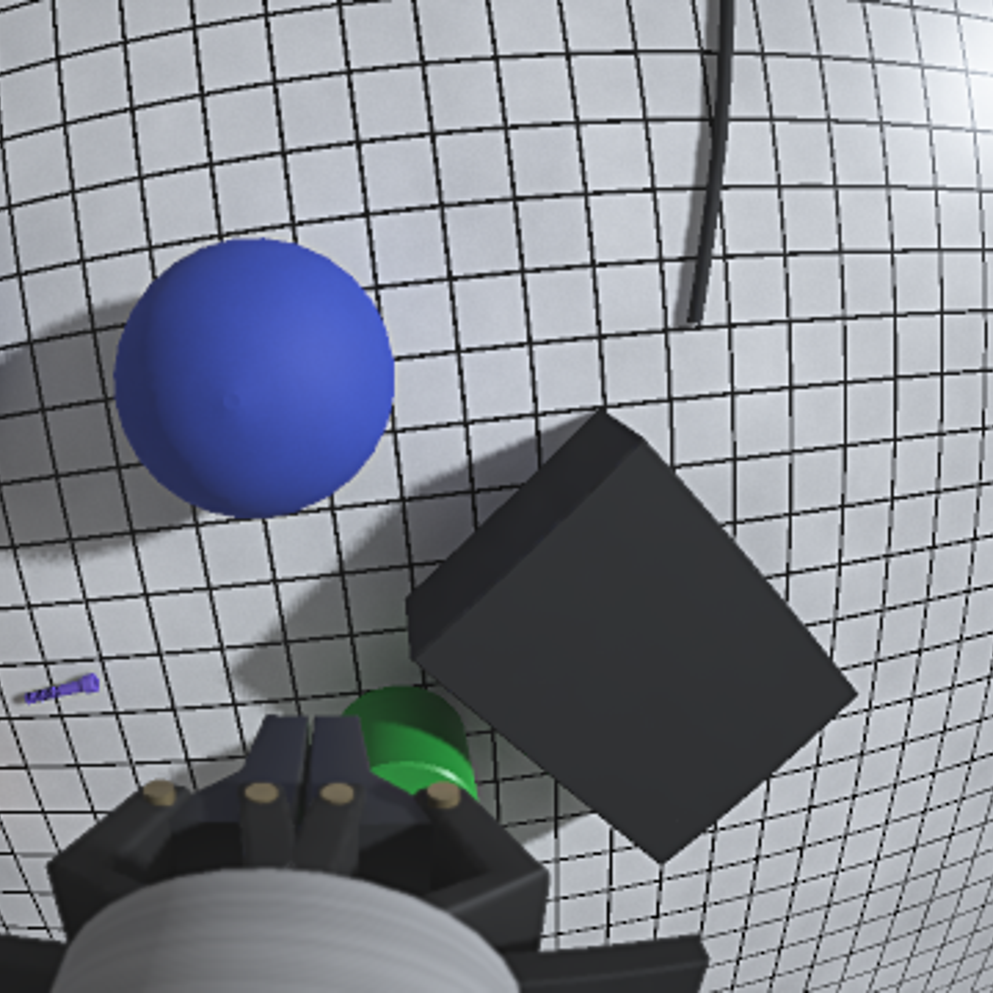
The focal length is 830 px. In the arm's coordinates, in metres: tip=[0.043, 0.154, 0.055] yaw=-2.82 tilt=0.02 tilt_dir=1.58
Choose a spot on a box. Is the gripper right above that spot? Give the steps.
Box: at (624, 641)
Going straight down, the gripper lands at: (336, 563)
Gap right in the image ≈ 0.076 m
Gap up in the image ≈ -0.006 m
Image right, in the arm's axes = (cos(yaw), sin(yaw)) = (cos(-2.82), sin(-2.82)) = (-0.949, -0.316)
Image up, in the arm's axes = (-sin(yaw), cos(yaw)) = (0.316, -0.949)
Move = gap right × image right + gap up × image up = 0.076 × (-0.949, -0.316) + (-0.006) × (0.316, -0.949) = (-0.074, -0.018) m
New position = tip + move = (0.043, 0.154) + (-0.074, -0.018) = (-0.031, 0.136) m
Distance to move = √((-0.074)² + (-0.018)²) = 0.076 m
Lined up (within 0.02 m)? 0.076 ≥ 0.02, so no
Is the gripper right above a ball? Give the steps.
Ball: at (255, 379)
Going straight down, the gripper lands at: (336, 563)
Gap right in the image ≈ -0.012 m
Gap up in the image ≈ 0.064 m
Image right, in the arm's axes = (cos(yaw), sin(yaw)) = (cos(-2.82), sin(-2.82)) = (-0.949, -0.316)
Image up, in the arm's axes = (-sin(yaw), cos(yaw)) = (0.316, -0.949)
Move = gap right × image right + gap up × image up = -0.012 × (-0.949, -0.316) + 0.064 × (0.316, -0.949) = (0.032, -0.057) m
New position = tip + move = (0.043, 0.154) + (0.032, -0.057) = (0.075, 0.097) m
Distance to move = √(0.032² + (-0.057)²) = 0.065 m
Lined up (within 0.02 m)? 0.065 ≥ 0.02, so no
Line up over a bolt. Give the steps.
Bolt: at (62, 690)
Going straight down, the gripper lands at: (336, 563)
Gap right in the image ≈ -0.089 m
Gap up in the image ≈ -0.043 m
Image right, in the arm's axes = (cos(yaw), sin(yaw)) = (cos(-2.82), sin(-2.82)) = (-0.949, -0.316)
Image up, in the arm's axes = (-sin(yaw), cos(yaw)) = (0.316, -0.949)
Move = gap right × image right + gap up × image up = -0.089 × (-0.949, -0.316) + (-0.043) × (0.316, -0.949) = (0.071, 0.069) m
New position = tip + move = (0.043, 0.154) + (0.071, 0.069) = (0.114, 0.223) m
Distance to move = √(0.071² + 0.069²) = 0.099 m
Lined up to begin with (within 0.02 m)? 0.099 ≥ 0.02, so no
